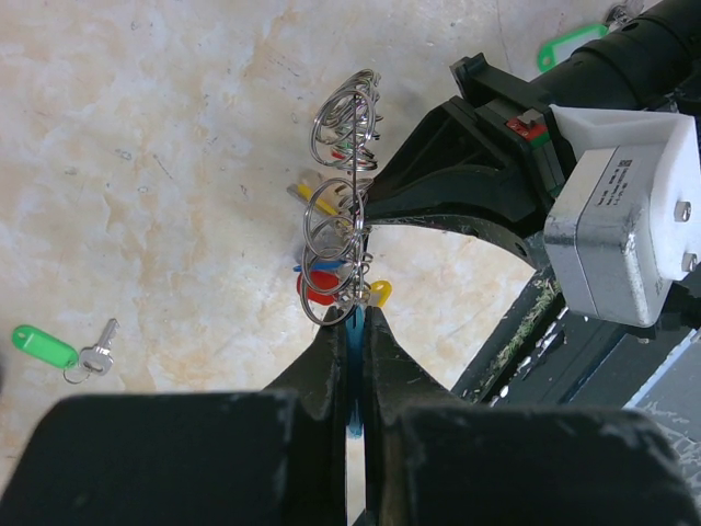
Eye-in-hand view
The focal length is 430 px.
[request] Which sits closer to the camera, point (618,288) or point (187,102), in this frame?
[reply] Point (618,288).
[request] What is the true 3D distance from point (376,43) to point (618,288)? Roughly is fine. Say it as you would aloud.
[reply] Twenty-two centimetres.
[request] At what distance from the camera does point (152,86) appear? Roughly is fine. Say it as you would aloud.
[reply] Twenty-seven centimetres.
[request] Check whether the distance from the camera to point (376,43) is below 60 centimetres.
[reply] Yes.
[request] 40 centimetres: is point (47,101) farther than that from the camera?
[reply] No.
